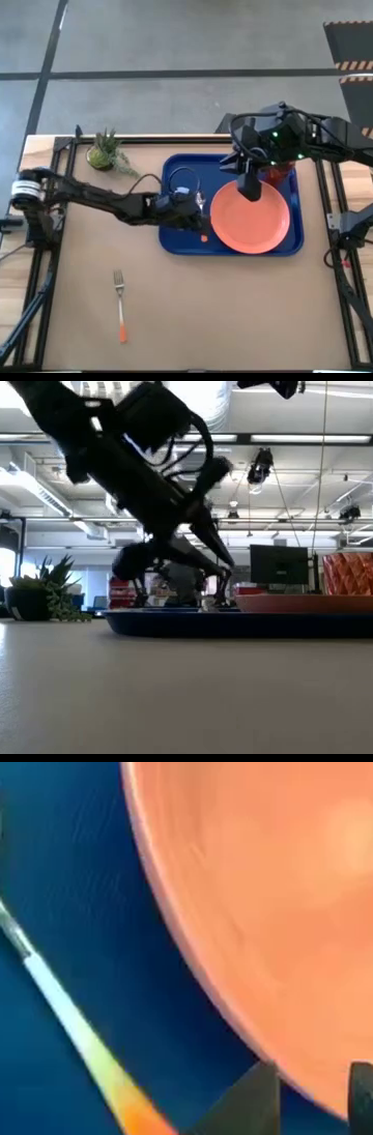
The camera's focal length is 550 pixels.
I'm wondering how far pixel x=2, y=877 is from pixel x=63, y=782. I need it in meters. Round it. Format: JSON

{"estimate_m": 0.04}

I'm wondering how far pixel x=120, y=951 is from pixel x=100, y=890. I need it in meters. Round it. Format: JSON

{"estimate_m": 0.02}

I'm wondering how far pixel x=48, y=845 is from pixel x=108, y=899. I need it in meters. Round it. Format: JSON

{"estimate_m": 0.02}

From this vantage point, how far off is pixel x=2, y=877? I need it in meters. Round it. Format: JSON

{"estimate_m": 0.16}

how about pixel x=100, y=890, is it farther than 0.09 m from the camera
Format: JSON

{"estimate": true}

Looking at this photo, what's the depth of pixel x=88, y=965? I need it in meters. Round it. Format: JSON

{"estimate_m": 0.17}

